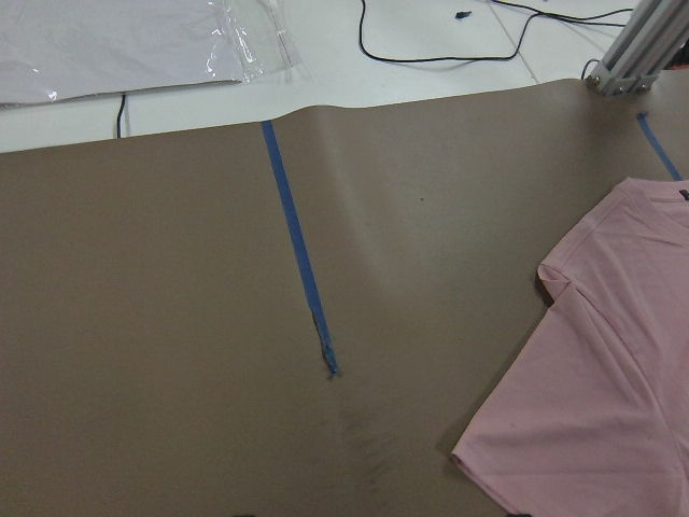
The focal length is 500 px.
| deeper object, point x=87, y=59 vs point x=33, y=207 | point x=87, y=59 |
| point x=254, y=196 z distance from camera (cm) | 43.6 |
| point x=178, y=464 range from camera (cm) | 33.1 |
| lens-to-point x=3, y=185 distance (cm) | 41.2 |
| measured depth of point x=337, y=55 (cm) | 68.3 |
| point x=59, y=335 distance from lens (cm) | 36.1 |
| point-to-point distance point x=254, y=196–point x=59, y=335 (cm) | 18.4 |
